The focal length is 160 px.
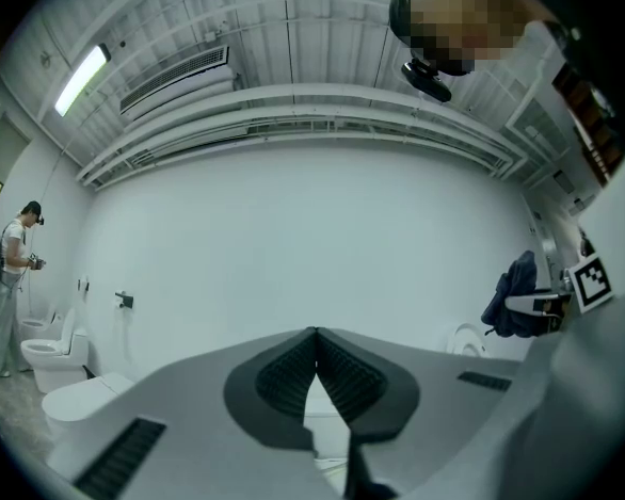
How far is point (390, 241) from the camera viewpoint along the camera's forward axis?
3.206 ft

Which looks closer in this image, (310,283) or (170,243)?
(310,283)

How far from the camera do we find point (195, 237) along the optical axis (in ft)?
3.309

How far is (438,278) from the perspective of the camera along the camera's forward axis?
0.890 metres

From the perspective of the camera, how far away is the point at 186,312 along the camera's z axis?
2.747 feet

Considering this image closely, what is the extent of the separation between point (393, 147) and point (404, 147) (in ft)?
0.462

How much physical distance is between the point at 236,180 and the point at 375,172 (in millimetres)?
1128

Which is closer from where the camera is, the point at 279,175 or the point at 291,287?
the point at 291,287

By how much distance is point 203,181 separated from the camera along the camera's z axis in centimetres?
118.1

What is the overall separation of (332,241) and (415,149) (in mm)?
1349

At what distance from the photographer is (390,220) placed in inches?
40.51

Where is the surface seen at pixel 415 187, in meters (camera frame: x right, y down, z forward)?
(0.836, -0.511, 1.129)

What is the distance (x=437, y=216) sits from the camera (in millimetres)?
1038

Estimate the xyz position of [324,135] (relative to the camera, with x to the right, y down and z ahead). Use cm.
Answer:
(10.3, -95.9, 118.1)

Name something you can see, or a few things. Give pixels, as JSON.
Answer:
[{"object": "person", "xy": [13, 285]}]

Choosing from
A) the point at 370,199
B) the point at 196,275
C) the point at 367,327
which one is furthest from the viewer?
the point at 370,199

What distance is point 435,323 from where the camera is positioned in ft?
2.632

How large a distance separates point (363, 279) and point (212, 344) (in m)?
0.969
